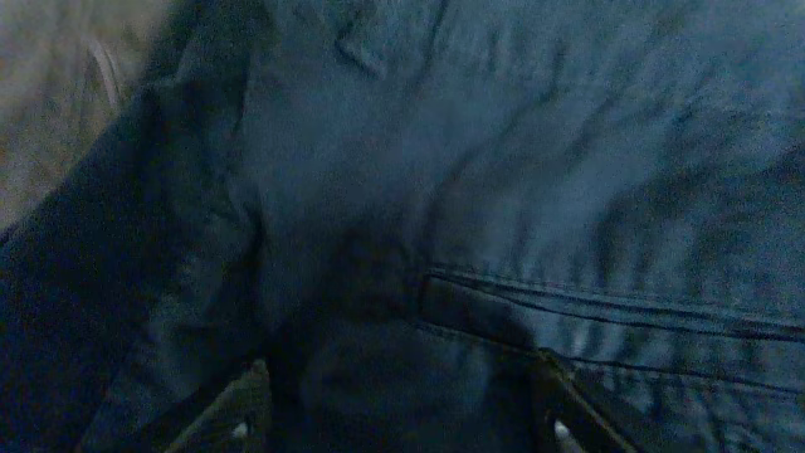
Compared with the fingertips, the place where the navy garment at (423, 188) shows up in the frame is higher.
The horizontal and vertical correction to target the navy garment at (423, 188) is 0.7 centimeters right and 3.2 centimeters up.
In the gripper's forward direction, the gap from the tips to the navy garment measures 3.7 centimeters.
